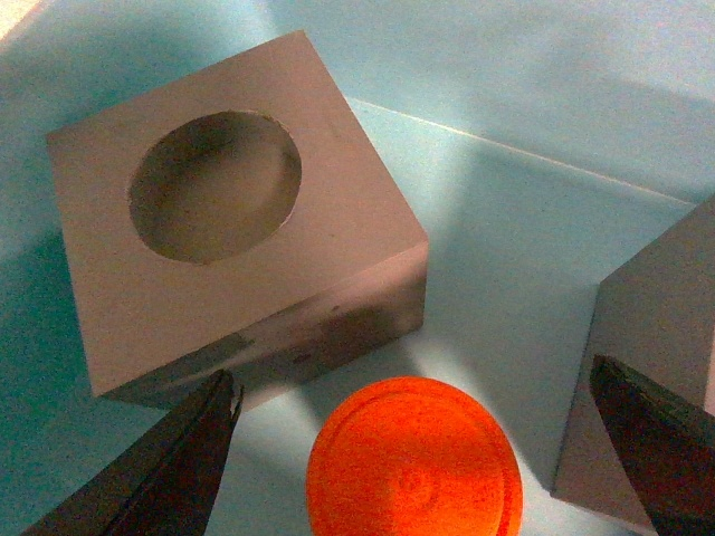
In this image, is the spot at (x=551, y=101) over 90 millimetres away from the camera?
Yes

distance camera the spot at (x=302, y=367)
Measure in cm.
About 15.5 centimetres

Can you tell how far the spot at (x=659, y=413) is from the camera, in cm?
About 8.0 centimetres

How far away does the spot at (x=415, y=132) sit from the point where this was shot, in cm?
About 22.4 centimetres

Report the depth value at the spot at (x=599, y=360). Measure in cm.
About 10.2 centimetres

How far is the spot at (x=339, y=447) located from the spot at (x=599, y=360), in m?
About 0.063 metres

